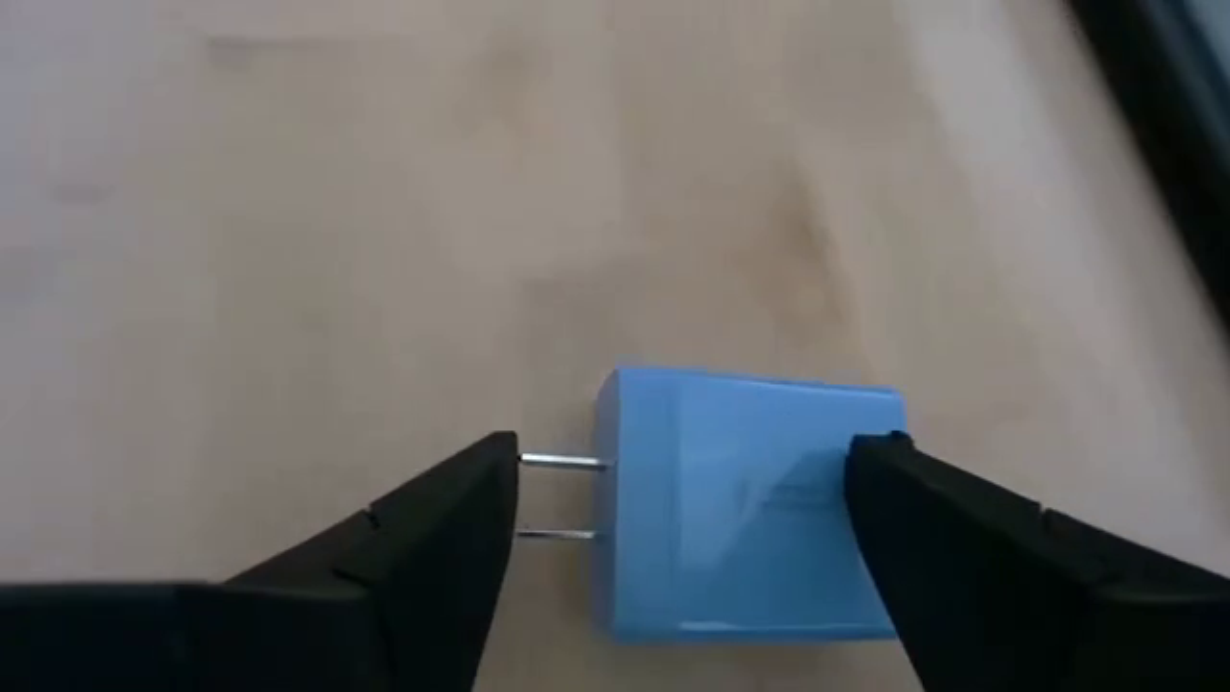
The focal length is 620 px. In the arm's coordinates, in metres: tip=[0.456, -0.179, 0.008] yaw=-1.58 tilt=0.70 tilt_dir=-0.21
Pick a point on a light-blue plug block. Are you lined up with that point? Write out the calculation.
Light-blue plug block: at (756, 504)
Going straight down, the gripper lands at: (678, 455)
Offset right in the image ≈ 0.011 m
Offset up in the image ≈ -0.008 m
Image right, in the arm's axes = (cos(yaw), sin(yaw)) = (cos(-1.58), sin(-1.58)) = (-0.009, -1.000)
Image up, in the arm's axes = (-sin(yaw), cos(yaw)) = (1.000, -0.009)
Move = offset right × image right + offset up × image up = 0.011 × (-0.009, -1.000) + (-0.008) × (1.000, -0.009) = (-0.008, -0.011) m
New position = tip + move = (0.456, -0.179) + (-0.008, -0.011) = (0.448, -0.190) m
Length of the move = √((-0.008)² + (-0.011)²) = 0.014 m
Lined up (within 0.02 m)? 0.014 < 0.02, so yes
